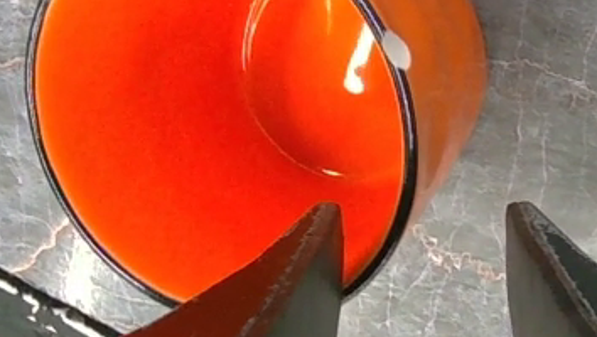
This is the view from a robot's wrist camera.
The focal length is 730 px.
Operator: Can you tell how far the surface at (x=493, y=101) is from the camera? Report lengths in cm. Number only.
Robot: 20.8
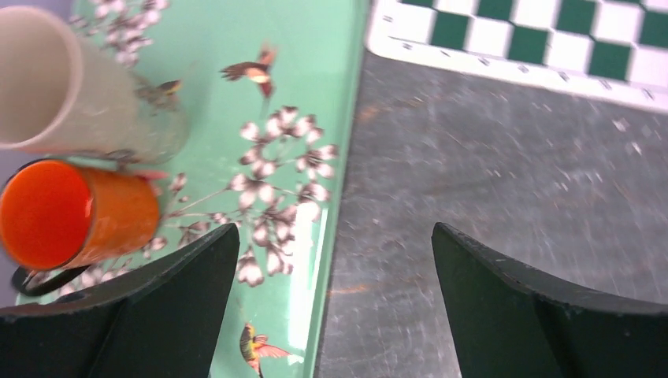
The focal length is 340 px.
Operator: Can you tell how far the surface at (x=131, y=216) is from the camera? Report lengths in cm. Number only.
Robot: 30.0
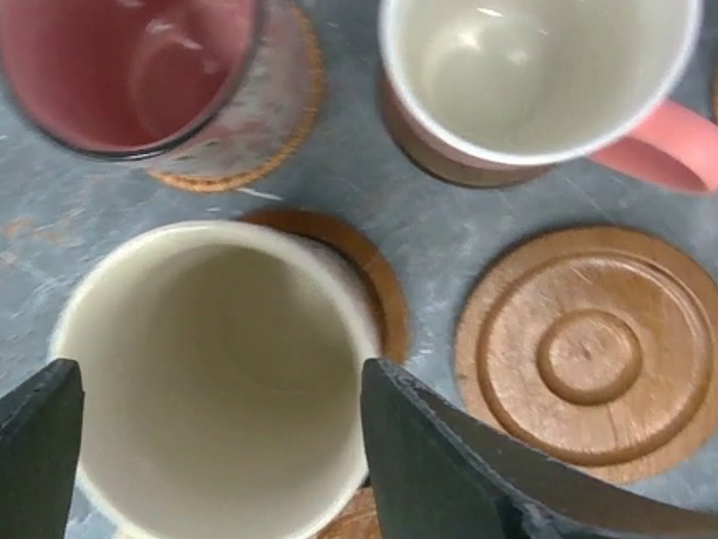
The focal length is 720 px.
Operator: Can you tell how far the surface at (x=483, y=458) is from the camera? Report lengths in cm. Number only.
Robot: 9.6
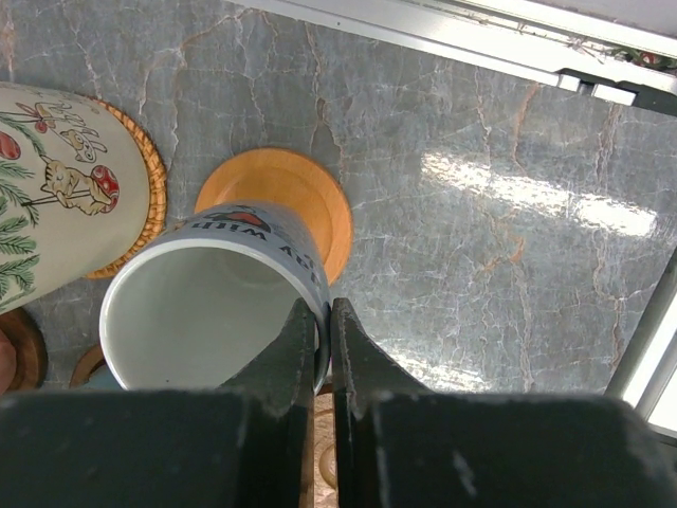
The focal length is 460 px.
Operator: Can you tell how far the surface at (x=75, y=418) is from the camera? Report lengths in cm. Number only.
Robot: 3.2
